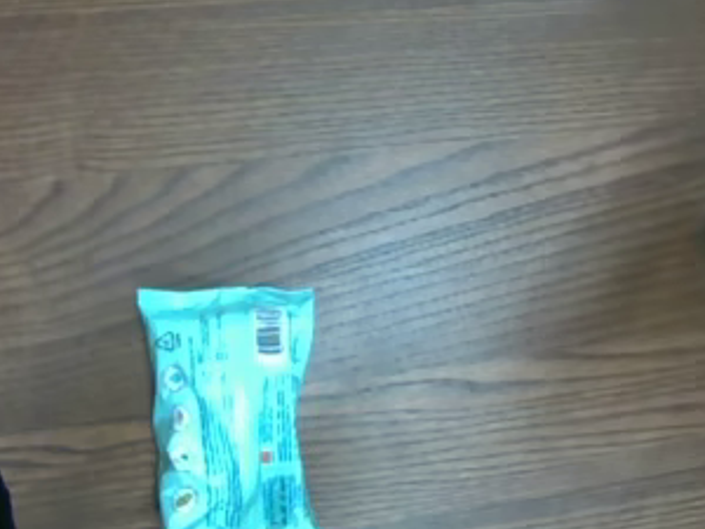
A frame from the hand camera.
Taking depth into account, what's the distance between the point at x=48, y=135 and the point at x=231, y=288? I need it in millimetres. Approximately 122 mm.
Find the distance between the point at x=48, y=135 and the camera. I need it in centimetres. The point at x=48, y=135 sits about 39.5 cm away.
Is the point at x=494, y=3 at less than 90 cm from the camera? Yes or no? yes
